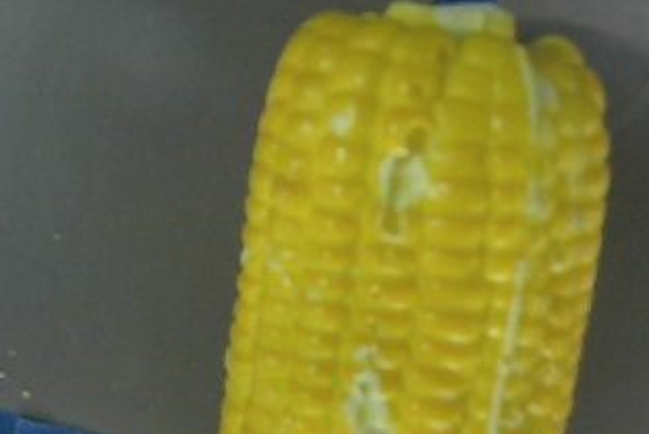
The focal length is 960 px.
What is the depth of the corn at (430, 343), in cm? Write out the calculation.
Physical size ≈ 4.8 cm
Edges: (235, 318), (579, 363)
Size in the image = sqrt((579 - 235)^2 + (363 - 318)^2) = 347 px
Distance from the camera = focal length * physical size / size in the image = 960 * 4.8 / 347 = 13.3 cm
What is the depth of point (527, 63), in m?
0.122
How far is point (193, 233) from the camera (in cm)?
16.9
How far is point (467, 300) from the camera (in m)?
0.120
